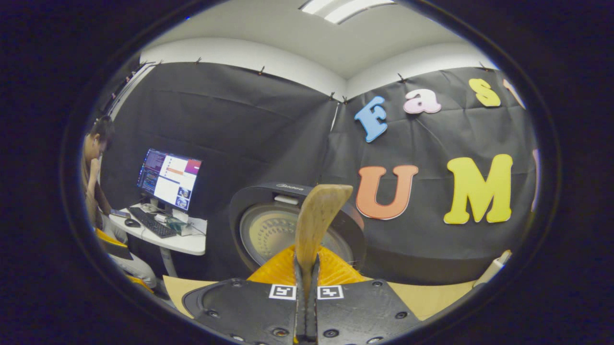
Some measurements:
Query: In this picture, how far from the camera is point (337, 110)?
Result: 1176 mm
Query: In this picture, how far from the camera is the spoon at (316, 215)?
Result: 102 mm
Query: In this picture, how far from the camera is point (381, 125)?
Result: 801 mm
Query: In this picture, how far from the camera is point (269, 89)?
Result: 1054 mm
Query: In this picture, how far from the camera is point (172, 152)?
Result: 800 mm
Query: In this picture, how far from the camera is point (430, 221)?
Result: 465 mm
